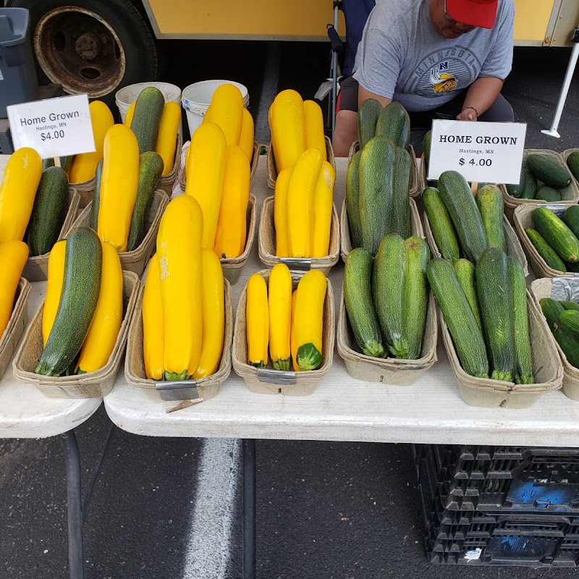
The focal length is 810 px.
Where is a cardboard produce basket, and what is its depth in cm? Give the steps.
Position in the image: (174, 388)
Edges: (124, 366), (230, 362)
Apparent span = sqrt((230 - 124)^2 + (366 - 362)^2) = 106 px
Physical span: about 15.8 cm
Distance from the camera = focal length * physical span / apparent span = 810 * 15.8 / 106 = 120.7 cm
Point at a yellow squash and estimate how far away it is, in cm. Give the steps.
Position in the image: (182, 286)
Edges: (182, 195), (182, 378)
Apparent span = 378 - 195 = 183 px
Physical span: about 27.3 cm
Distance from the camera = focal length * physical span / apparent span = 810 * 27.3 / 183 = 120.8 cm
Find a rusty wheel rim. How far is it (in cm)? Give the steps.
Position in the image: (79, 51)
Edges: (42, 17), (117, 85)
Apparent span = sqrt((117 - 42)^2 + (85 - 17)^2) = 101 px
Physical span: about 38.5 cm
Distance from the camera = focal length * physical span / apparent span = 810 * 38.5 / 101 = 308.8 cm
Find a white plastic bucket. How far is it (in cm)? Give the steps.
Position in the image: (203, 100)
Edges: (185, 109), (238, 82)
Apparent span = sqrt((238 - 185)^2 + (109 - 82)^2) = 59 px
Physical span: about 16.9 cm
Distance from the camera = focal length * physical span / apparent span = 810 * 16.9 / 59 = 232.0 cm
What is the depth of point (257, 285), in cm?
128.8
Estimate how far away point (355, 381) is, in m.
1.27
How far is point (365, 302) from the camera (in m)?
1.29
